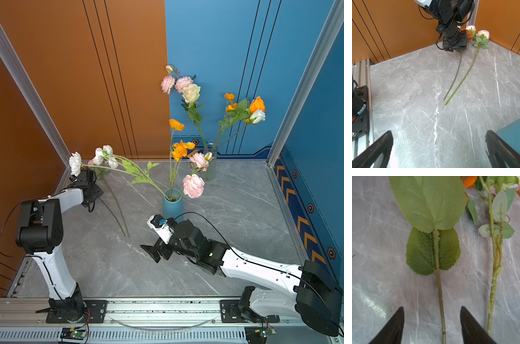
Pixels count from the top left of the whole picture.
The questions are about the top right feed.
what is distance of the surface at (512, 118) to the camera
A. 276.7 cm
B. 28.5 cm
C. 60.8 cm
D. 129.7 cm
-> B.
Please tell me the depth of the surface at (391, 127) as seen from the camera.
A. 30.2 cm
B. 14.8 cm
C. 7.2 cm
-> A.
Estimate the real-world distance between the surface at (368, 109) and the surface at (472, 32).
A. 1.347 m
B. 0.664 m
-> B.
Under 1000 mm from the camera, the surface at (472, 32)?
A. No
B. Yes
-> B.
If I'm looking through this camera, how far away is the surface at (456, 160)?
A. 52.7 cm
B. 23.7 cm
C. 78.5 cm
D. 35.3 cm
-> B.
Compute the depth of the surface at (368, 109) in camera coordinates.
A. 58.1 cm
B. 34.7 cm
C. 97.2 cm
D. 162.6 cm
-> B.
